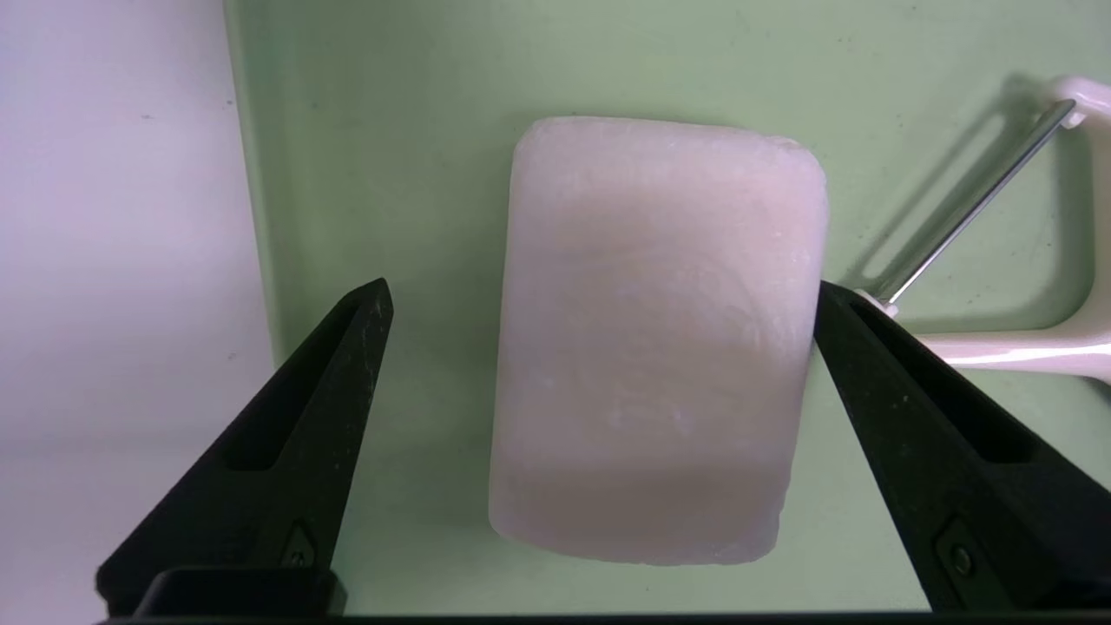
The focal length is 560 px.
For the soap bar, the width is 58 millimetres.
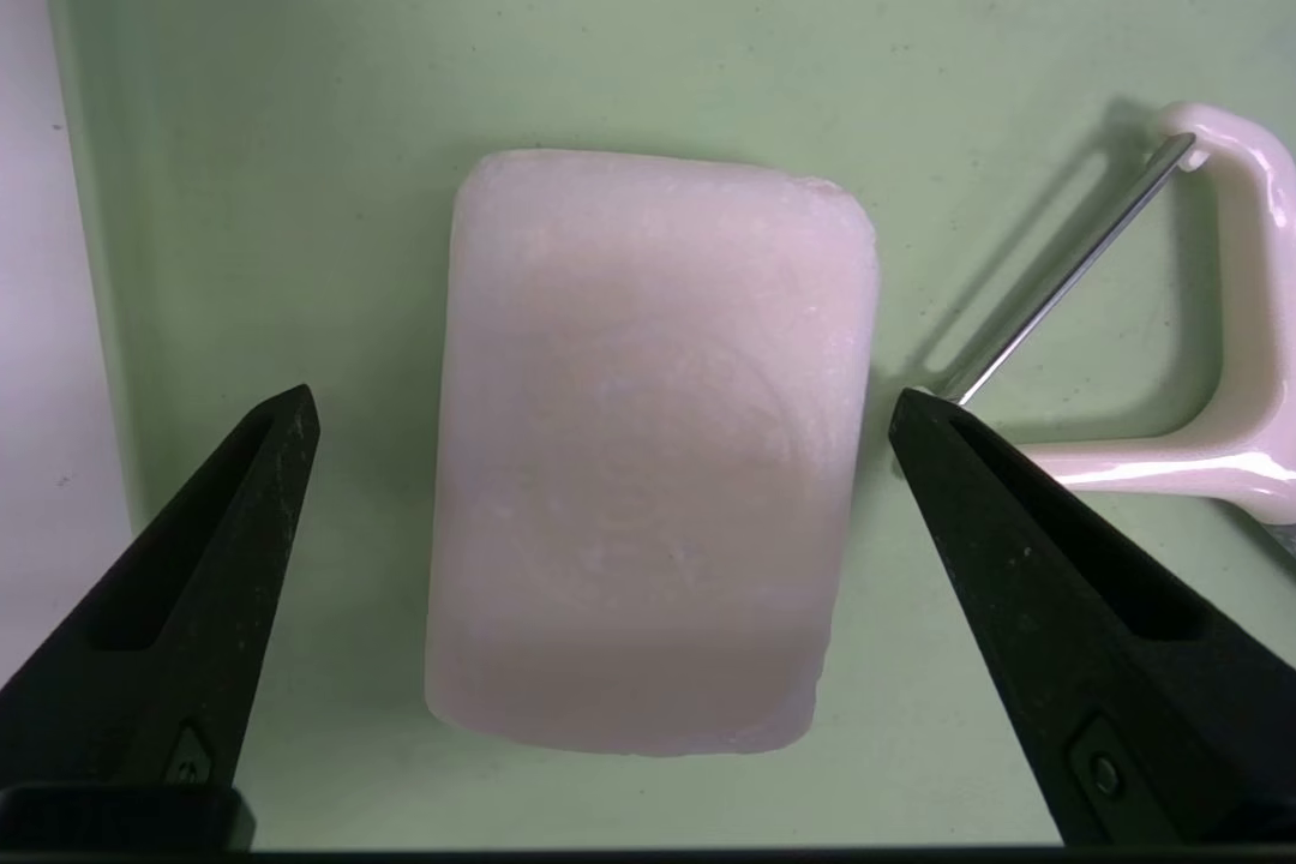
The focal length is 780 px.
For the white soap-like bar, the width is 60 millimetres.
